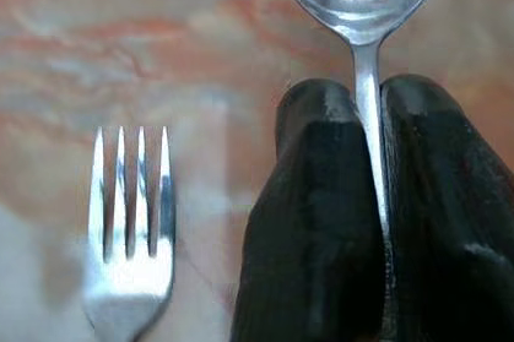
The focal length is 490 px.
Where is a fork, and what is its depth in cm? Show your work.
Position in the image: (128, 271)
Edges: (86, 260), (173, 266)
Apparent size = √((173 - 86)² + (266 - 260)²) = 87 px
True size ≈ 2.4 cm
Depth = focal length × true size / apparent size = 490 × 2.4 / 87 = 13.5 cm
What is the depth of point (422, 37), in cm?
20.7
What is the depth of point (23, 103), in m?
0.166
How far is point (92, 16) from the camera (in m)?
0.195
